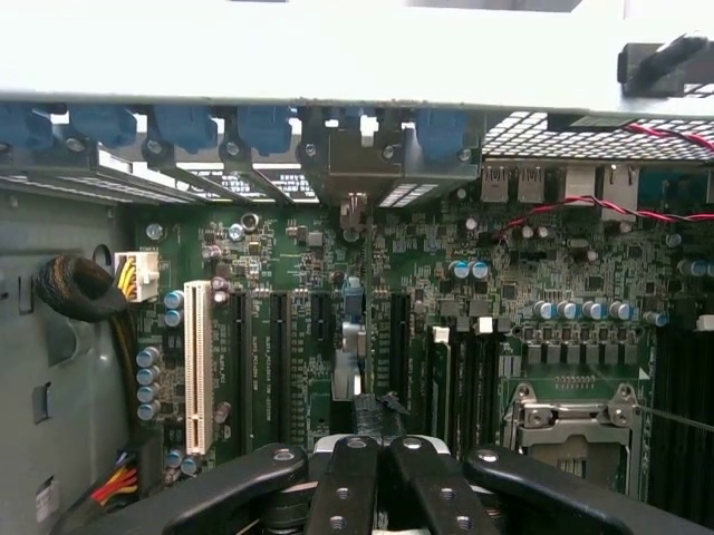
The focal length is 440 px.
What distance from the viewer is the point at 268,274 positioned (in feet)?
0.74

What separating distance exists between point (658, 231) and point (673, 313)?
4.4 centimetres

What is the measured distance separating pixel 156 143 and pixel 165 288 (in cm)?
12.7

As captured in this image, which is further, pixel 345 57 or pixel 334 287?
pixel 334 287

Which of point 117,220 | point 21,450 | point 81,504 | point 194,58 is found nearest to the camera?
point 194,58

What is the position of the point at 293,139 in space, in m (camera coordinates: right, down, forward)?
(-0.016, -0.034, 0.114)

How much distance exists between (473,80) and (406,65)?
0.039ft

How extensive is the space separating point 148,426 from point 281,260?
11.0 centimetres

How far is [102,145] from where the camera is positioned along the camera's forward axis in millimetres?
114

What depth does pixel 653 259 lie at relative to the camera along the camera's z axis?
0.23 metres

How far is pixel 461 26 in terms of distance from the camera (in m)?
0.07

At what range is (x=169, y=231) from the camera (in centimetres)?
22.3

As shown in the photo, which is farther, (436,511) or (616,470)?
(616,470)

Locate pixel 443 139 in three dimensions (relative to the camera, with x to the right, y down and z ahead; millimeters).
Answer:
(21, -32, 107)

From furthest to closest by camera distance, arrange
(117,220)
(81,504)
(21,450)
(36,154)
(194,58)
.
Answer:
(117,220)
(81,504)
(21,450)
(36,154)
(194,58)

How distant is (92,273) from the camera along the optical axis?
18.3 cm

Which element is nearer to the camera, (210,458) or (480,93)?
(480,93)

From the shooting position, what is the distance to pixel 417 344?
0.23m

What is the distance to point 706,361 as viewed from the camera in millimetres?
232

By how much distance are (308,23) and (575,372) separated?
0.735ft

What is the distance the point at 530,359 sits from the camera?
0.23 meters

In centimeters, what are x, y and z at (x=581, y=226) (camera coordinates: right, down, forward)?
(11.8, -2.4, 22.8)

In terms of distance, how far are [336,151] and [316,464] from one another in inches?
3.10
